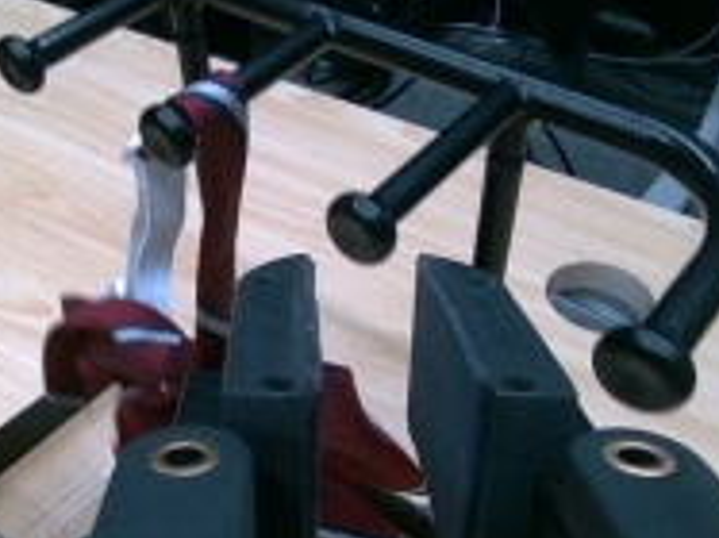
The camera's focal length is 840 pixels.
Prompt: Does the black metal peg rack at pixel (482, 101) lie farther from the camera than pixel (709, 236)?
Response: yes

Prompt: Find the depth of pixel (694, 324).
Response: approximately 0.117 m

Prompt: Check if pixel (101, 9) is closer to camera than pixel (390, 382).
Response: yes

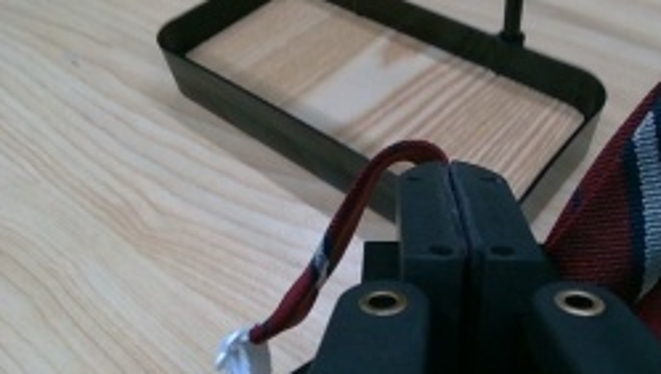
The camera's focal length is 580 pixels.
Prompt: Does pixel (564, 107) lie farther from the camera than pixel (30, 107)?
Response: no

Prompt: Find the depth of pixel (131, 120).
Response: approximately 0.297 m

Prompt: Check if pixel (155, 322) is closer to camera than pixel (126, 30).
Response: yes

